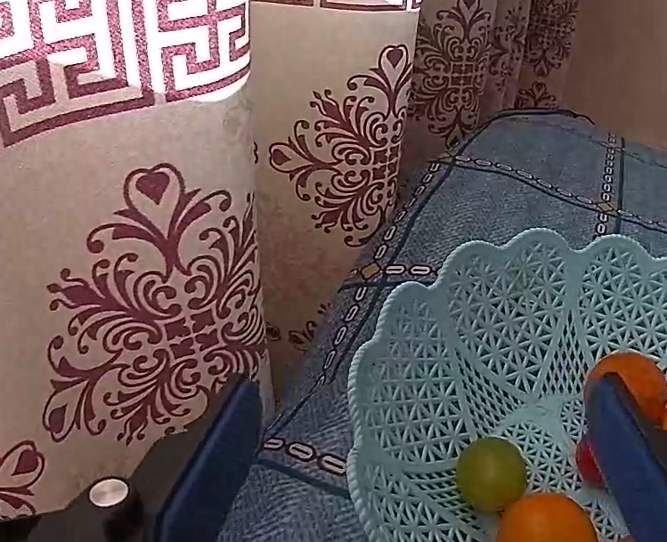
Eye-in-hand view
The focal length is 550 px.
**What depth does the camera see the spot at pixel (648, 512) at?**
Roughly 7.7 cm

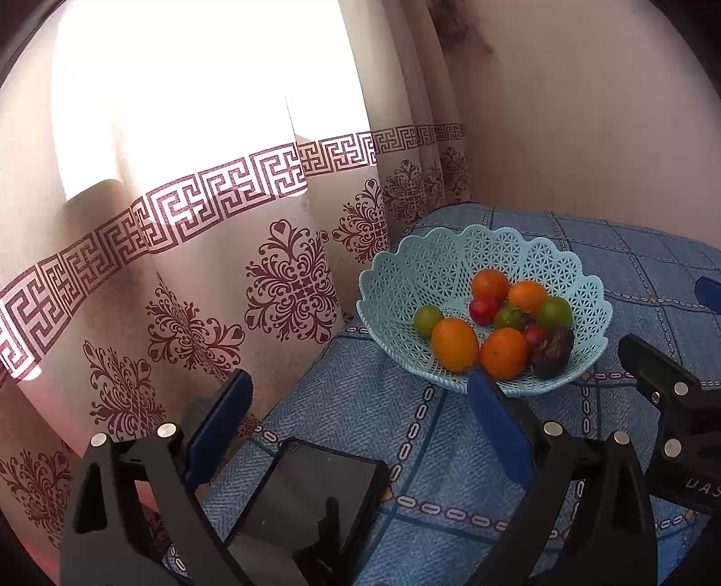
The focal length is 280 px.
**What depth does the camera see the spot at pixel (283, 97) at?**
Roughly 21.2 cm

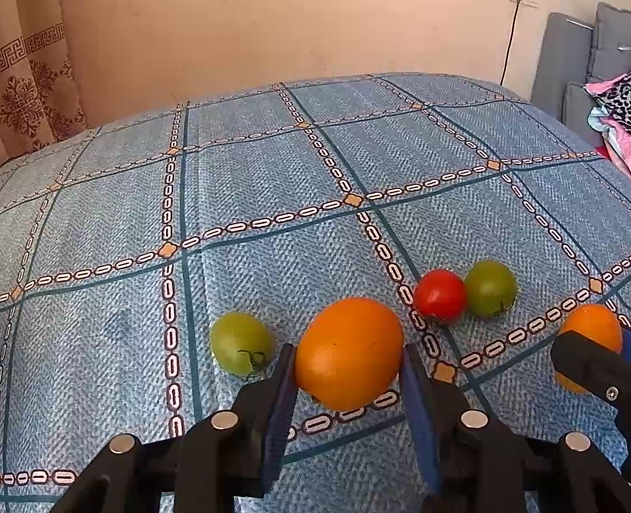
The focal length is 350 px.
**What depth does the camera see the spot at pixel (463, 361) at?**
Roughly 15.0 cm

